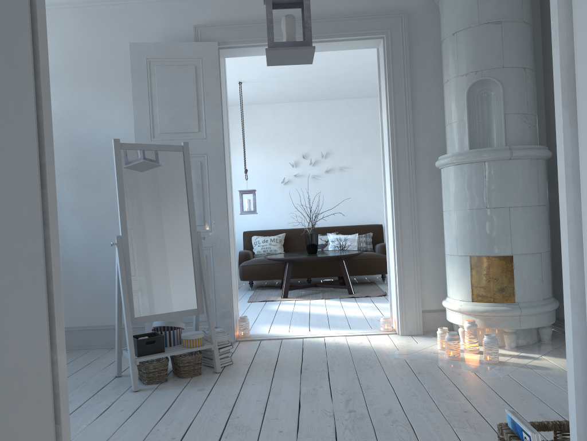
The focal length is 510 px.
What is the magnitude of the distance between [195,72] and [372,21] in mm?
1423

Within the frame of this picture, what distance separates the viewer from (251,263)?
7097 millimetres

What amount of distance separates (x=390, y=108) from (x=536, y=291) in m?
1.70

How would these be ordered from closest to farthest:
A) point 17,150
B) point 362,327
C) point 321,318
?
1. point 17,150
2. point 362,327
3. point 321,318

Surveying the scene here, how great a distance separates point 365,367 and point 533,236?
1411mm

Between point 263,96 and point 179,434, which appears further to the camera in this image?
point 263,96

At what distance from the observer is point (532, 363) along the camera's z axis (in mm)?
3047

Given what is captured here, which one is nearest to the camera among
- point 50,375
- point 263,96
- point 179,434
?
point 50,375

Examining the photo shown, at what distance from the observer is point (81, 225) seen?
408 cm

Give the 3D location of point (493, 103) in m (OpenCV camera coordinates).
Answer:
(1.37, -0.87, 3.48)

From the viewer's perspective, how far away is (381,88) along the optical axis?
4162 millimetres

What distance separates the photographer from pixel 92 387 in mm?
3026

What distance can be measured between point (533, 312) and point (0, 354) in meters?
3.15

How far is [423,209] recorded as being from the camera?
3985 millimetres

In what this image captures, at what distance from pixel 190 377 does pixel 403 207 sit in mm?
2011

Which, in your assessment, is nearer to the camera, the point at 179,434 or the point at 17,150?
the point at 17,150

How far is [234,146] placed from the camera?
8020 mm

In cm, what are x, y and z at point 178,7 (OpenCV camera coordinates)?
(-91, -176, 403)

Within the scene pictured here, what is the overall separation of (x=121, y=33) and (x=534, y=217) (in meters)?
3.38

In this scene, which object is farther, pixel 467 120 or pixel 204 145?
pixel 204 145

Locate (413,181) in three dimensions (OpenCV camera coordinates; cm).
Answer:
(93, -38, 393)

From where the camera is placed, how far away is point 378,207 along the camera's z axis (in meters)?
7.95

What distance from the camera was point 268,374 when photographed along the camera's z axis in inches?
122
